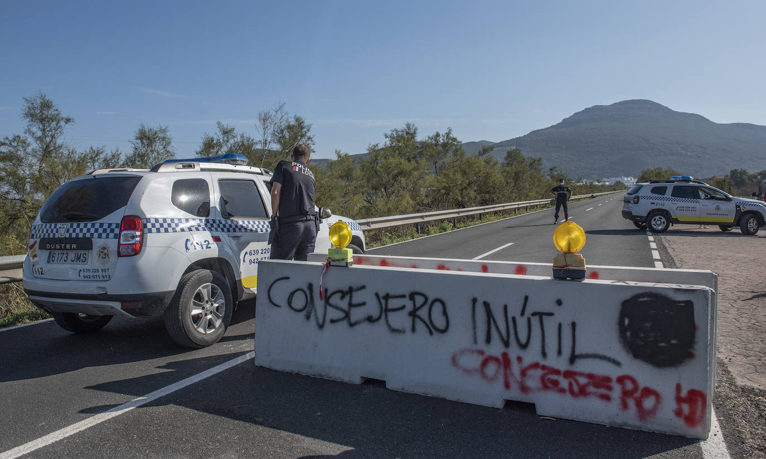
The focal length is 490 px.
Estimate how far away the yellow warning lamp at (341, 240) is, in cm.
414.1
